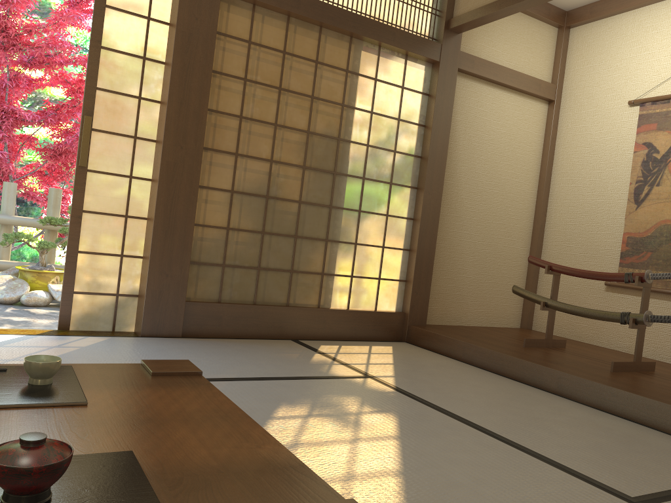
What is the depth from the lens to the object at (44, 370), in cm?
125.9
